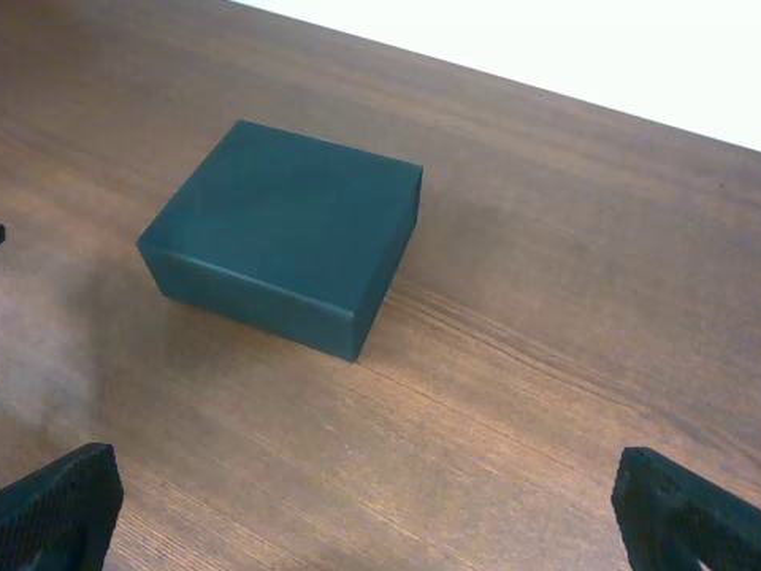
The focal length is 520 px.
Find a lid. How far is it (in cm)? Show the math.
Location: (292, 189)
Endpoints: (245, 323), (310, 139)
Apparent span = √((310 − 245)² + (323 − 139)²) = 195 px
Real span ≈ 19.4 cm
Depth = focal length × real span ÷ apparent span = 520 × 19.4 ÷ 195 = 51.7 cm
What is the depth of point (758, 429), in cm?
43.4
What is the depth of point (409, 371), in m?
0.465
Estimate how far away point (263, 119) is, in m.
0.672
